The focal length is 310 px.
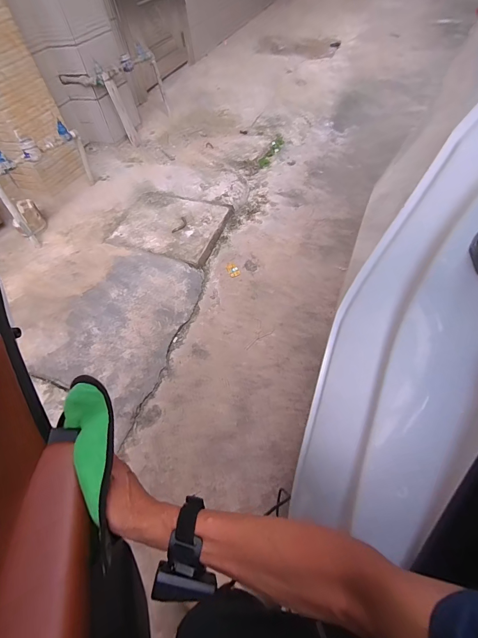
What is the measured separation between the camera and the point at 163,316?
4.153ft

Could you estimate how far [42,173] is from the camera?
163.2 cm

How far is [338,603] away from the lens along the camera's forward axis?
29.3 cm

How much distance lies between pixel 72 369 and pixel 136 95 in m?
2.218

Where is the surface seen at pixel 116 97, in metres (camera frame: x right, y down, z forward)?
(-0.766, -1.376, 1.849)

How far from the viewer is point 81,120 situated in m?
1.923

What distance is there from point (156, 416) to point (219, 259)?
0.754m

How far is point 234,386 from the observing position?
112.5cm

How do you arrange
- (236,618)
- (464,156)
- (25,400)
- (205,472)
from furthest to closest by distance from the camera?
1. (205,472)
2. (236,618)
3. (25,400)
4. (464,156)

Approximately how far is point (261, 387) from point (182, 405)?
283 mm

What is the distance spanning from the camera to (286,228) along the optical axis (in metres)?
1.589

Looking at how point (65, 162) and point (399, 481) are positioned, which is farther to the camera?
point (65, 162)

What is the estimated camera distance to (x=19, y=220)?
1370 millimetres

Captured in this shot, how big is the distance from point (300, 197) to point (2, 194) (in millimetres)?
1427

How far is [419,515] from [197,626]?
35.8 centimetres

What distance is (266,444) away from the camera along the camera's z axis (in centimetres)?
100.8

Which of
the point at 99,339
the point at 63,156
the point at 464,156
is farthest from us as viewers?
the point at 63,156

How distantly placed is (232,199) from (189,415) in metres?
1.136

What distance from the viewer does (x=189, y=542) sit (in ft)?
1.126

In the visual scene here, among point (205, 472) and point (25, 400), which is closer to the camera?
point (25, 400)

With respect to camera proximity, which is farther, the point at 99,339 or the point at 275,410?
the point at 99,339

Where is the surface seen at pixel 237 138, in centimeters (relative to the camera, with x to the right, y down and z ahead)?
(-1.4, -125.5, 211.8)

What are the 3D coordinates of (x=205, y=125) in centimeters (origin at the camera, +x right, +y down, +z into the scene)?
(-25.6, -145.1, 227.3)
